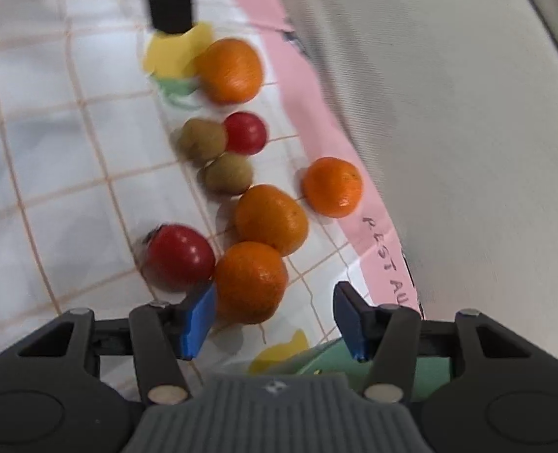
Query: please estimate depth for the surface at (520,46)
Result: 31.7 cm.
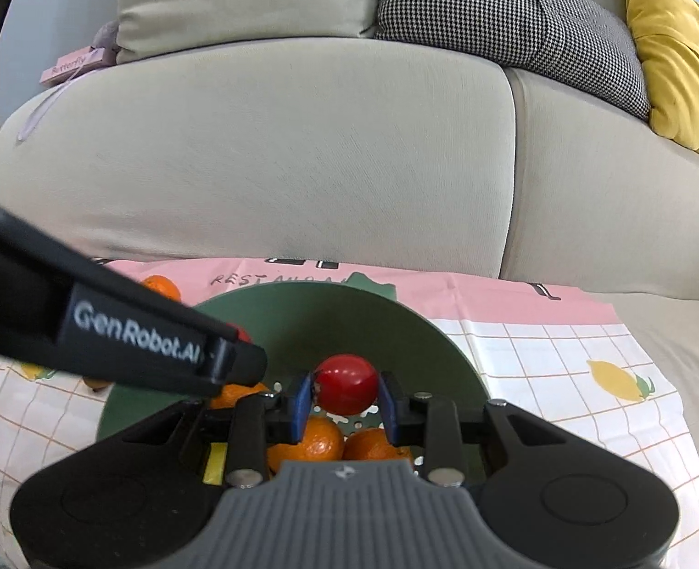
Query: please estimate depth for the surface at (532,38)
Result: 34.2 cm.
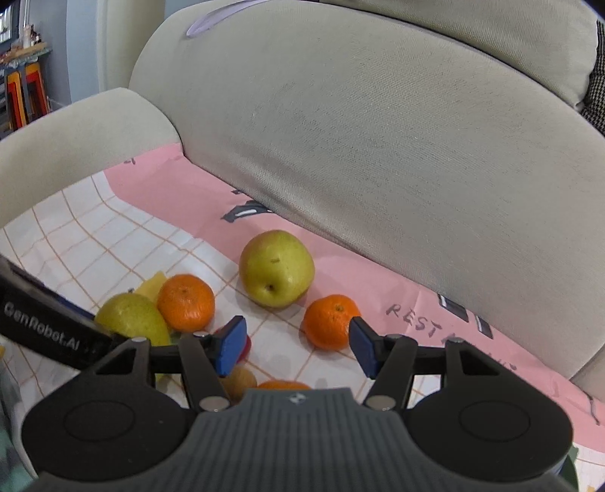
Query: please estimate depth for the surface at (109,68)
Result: 123.1 cm.
